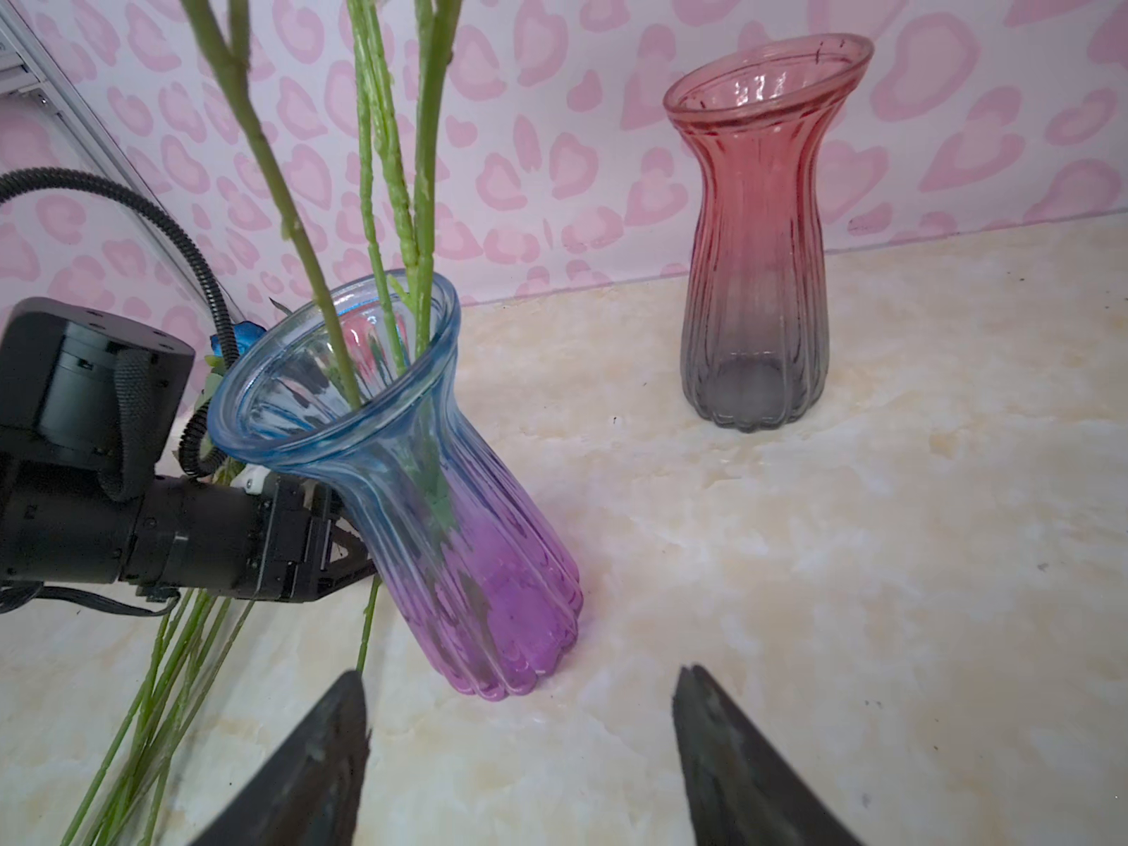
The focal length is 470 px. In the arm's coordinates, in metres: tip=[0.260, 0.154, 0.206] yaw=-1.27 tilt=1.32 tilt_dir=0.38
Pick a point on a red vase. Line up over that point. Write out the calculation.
Red vase: at (755, 107)
Spot straight below the gripper: below the image
Gap right in the image ≈ 0.128 m
Gap up in the image ≈ 0.225 m
Image right, in the arm's axes = (cos(yaw), sin(yaw)) = (cos(-1.27), sin(-1.27)) = (0.296, -0.955)
Image up, in the arm's axes = (-sin(yaw), cos(yaw)) = (0.955, 0.296)
Move = gap right · image right + gap up · image up = 0.128 · (0.296, -0.955) + 0.225 · (0.955, 0.296) = (0.253, -0.056) m
Target = tip + move = (0.260, 0.154) + (0.253, -0.056) = (0.513, 0.098) m
Distance to move = √(0.253² + (-0.056)²) = 0.259 m
Lined up to begin with (within 0.02 m)? 0.259 ≥ 0.02, so no
